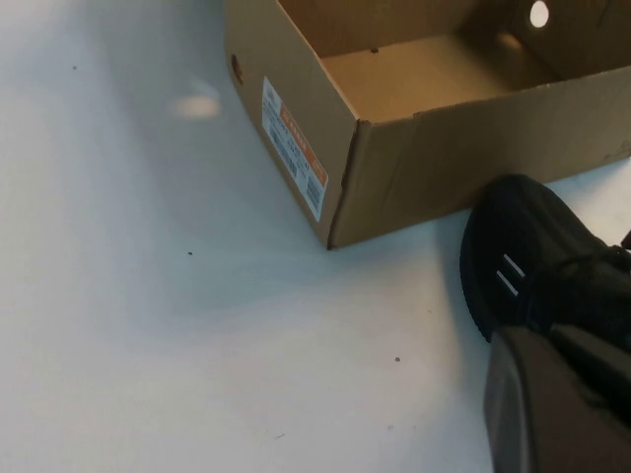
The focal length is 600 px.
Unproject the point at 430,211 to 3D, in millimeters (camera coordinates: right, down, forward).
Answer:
(91, -30, 458)

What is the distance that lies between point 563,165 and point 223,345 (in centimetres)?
31.6

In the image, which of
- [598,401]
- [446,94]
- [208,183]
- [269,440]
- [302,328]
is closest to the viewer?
[598,401]

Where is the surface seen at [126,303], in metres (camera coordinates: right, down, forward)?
(-0.122, 0.035, 0.397)

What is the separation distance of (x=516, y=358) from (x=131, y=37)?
0.545 metres

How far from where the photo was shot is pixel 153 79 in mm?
527

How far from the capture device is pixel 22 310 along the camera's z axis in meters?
0.384

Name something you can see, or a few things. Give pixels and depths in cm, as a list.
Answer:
- dark block (552, 405): 8.0 cm

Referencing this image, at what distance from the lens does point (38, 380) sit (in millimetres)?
359

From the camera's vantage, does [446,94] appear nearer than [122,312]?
No

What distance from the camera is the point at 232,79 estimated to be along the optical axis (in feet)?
1.737

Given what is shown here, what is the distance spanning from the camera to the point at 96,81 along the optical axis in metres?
0.516

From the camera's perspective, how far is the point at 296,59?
0.391 meters

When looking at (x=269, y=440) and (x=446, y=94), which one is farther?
(x=446, y=94)

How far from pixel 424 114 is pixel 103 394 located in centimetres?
25.4

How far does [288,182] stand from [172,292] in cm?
13.0

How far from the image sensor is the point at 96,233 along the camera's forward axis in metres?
0.426

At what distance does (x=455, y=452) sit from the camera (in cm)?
36.5
